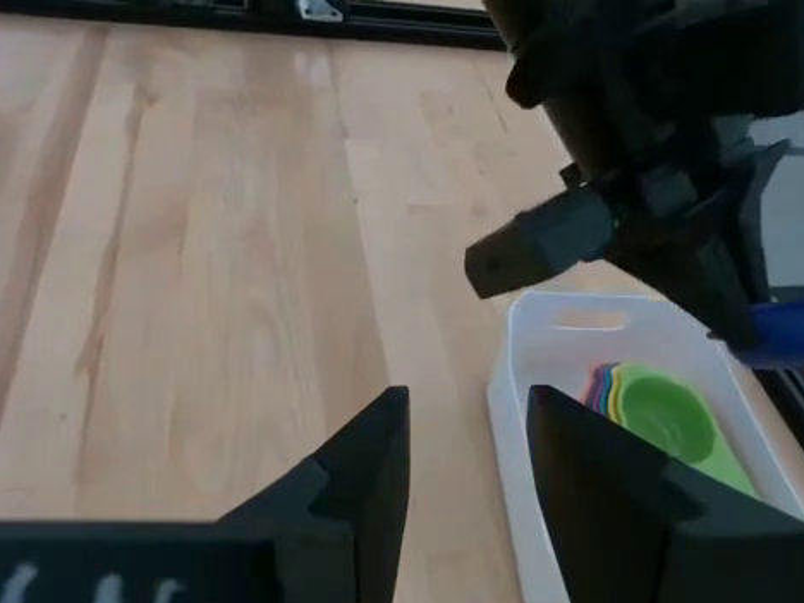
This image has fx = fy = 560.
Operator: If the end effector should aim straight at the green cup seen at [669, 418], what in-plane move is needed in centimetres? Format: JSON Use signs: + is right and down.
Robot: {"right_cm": 13.7, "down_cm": 11.2}
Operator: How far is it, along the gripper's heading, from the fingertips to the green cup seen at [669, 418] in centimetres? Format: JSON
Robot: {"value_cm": 18.0}
